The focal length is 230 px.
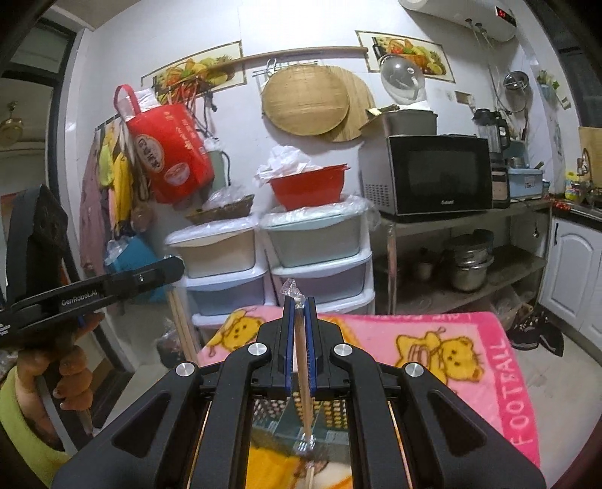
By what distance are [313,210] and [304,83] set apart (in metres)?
0.650

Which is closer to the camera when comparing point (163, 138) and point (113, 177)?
point (163, 138)

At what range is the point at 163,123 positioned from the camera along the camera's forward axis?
66.0 centimetres

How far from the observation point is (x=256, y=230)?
782mm

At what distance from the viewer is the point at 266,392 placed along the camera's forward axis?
0.065 m

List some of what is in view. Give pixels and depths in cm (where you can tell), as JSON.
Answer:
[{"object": "microwave", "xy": [440, 175], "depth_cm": 62.2}, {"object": "dull metal rack", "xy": [464, 221], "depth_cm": 66.6}, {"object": "clear-wrapped wooden chopstick", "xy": [303, 361]}, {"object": "basket", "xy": [331, 414], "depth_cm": 28.6}]

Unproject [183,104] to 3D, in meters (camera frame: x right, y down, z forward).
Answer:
(-0.553, -0.684, 0.847)

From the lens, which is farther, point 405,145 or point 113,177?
point 113,177

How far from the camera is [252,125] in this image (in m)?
0.926

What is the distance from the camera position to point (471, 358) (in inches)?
14.05

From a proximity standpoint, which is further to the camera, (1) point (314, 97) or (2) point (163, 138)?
(1) point (314, 97)

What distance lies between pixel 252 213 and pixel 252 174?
0.723 ft

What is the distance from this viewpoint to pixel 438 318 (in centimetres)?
52.4

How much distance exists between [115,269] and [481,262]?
1.519 meters

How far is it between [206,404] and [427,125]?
2.837ft

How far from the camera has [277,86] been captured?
2.804ft

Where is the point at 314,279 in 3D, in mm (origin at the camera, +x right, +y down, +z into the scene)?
(53, 111, 781)

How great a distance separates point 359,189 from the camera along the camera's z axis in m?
1.019
